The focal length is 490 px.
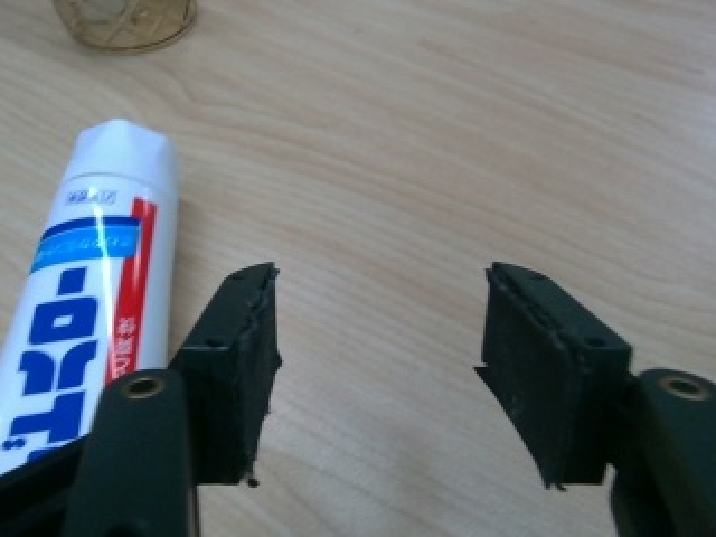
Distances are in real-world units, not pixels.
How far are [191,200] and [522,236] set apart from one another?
134 mm

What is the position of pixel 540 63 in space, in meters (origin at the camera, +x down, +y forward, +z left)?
(-0.110, 0.263, -0.097)

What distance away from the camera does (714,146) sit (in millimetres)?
233

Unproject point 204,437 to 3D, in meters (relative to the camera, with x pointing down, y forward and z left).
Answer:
(0.026, 0.073, 0.023)

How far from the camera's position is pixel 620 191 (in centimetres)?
21.3

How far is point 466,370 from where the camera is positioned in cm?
16.2

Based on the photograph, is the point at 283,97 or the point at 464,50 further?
the point at 464,50

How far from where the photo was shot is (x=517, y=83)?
0.25m

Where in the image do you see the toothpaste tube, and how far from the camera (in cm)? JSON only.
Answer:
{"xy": [79, 303], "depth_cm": 13.2}

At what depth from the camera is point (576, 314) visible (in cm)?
7.9

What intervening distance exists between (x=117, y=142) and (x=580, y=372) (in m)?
0.15

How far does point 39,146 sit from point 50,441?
0.15 m

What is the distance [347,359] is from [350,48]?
180mm

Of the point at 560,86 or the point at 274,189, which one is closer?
the point at 274,189

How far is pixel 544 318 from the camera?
8.0 cm

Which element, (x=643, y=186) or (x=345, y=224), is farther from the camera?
(x=643, y=186)

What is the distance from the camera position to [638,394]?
0.220 ft

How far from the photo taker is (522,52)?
26.8cm
